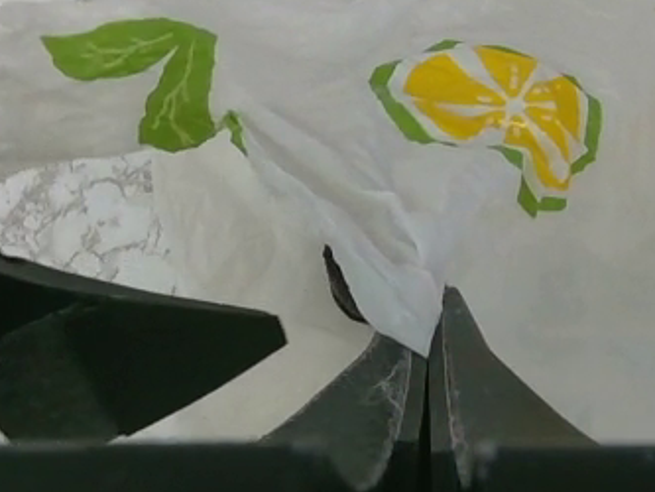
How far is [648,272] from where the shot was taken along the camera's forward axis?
0.313 m

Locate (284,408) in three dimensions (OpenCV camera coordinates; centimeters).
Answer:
(-2.0, 7.8, 38.4)

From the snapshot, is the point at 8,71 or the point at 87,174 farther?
the point at 87,174

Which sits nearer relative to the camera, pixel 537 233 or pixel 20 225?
pixel 537 233

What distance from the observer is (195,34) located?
18.5 centimetres

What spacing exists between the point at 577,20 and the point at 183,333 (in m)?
0.227

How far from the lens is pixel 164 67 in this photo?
0.182 metres

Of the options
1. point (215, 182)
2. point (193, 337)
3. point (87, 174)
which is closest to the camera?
point (193, 337)

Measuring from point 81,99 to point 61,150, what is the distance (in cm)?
1.4

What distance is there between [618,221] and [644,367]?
0.202 feet

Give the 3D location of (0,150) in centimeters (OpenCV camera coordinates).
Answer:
(-7.5, -2.2, 18.9)

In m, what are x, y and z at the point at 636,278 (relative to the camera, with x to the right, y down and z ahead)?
(0.130, 0.014, 0.312)

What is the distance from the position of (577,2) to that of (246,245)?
0.195 m

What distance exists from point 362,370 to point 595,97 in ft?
0.844

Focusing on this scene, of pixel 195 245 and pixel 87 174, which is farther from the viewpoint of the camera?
pixel 87 174

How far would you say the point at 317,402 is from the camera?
0.309ft

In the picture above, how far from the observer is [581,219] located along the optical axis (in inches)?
12.27

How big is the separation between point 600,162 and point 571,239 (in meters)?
0.037

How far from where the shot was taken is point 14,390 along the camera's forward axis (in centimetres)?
21.7

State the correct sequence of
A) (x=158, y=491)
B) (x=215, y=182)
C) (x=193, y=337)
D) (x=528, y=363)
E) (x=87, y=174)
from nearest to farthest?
(x=158, y=491), (x=193, y=337), (x=528, y=363), (x=215, y=182), (x=87, y=174)

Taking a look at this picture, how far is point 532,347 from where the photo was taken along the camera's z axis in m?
0.303

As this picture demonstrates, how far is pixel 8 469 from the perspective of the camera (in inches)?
1.45

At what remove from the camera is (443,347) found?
111 millimetres
